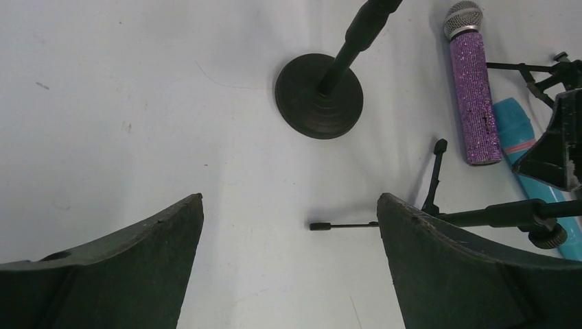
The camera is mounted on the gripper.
Report the distance the round-base stand at 319,85 lies ahead of the fingertips along the gripper's heading.
A: 12.0 inches
B: 8.3 inches
Answer:
B
With respect to the gripper, is the round-base stand at 319,85 located on the left or on the right?
A: left
B: right
Answer:
B
